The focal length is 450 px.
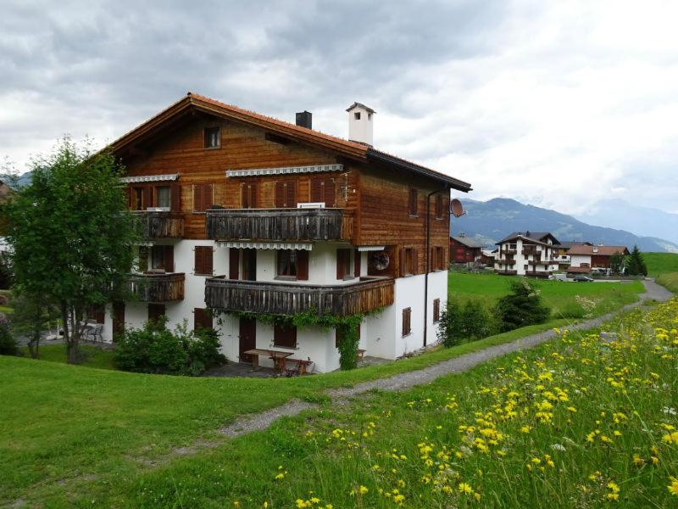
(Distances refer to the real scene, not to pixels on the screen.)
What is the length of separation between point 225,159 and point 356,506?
19723 millimetres

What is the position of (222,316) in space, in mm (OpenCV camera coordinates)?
(-5523, 2953, 21297)

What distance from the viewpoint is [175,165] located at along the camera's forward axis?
2280cm

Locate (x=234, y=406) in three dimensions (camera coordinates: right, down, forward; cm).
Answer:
(-230, 335, 989)

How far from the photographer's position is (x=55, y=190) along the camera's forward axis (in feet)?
51.9

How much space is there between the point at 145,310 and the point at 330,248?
1101 centimetres

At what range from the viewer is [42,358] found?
1928 centimetres

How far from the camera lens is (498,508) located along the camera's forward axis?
305cm

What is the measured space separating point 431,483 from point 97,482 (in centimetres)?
515

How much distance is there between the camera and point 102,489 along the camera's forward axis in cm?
633

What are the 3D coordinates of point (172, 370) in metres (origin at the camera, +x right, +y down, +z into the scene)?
(-6.65, 4.62, 17.95)

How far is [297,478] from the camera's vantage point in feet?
20.5

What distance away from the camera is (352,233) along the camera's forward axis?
18344 mm

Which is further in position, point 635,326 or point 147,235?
point 147,235

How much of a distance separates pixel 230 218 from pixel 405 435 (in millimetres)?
14510

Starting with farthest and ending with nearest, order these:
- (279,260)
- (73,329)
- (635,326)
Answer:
(279,260), (73,329), (635,326)

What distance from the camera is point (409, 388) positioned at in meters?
11.9

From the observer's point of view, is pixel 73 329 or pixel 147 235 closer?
pixel 73 329

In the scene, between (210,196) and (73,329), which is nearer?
(73,329)

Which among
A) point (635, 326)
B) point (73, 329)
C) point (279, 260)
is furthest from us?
point (279, 260)

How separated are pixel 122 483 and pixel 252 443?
2.07m

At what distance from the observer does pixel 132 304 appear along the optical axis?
23312mm

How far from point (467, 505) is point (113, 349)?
22656 millimetres
